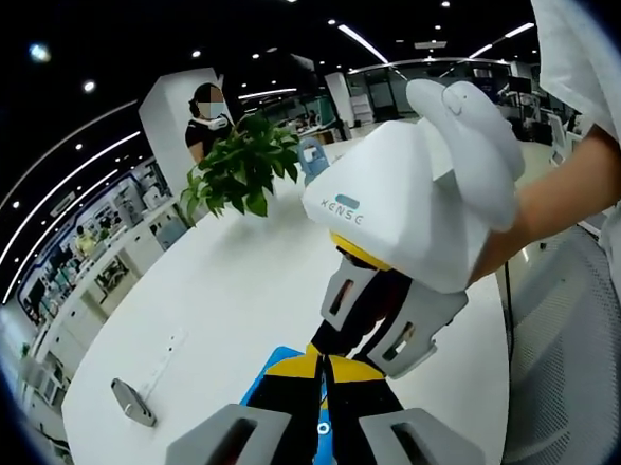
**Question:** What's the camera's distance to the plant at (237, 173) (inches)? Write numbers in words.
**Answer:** nineteen inches

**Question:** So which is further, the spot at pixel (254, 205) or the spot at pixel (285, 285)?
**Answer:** the spot at pixel (254, 205)

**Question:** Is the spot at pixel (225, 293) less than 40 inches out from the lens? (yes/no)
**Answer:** yes

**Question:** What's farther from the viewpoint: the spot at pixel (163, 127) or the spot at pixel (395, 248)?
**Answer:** the spot at pixel (163, 127)

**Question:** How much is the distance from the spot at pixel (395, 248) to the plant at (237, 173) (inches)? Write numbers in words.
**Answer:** twenty inches

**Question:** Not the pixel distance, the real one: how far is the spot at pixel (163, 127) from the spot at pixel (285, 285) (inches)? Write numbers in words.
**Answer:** one hundred eighteen inches

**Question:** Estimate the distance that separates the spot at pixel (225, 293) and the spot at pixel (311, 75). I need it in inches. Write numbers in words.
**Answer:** seventy-two inches

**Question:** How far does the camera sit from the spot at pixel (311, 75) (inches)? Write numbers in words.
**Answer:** sixty-one inches

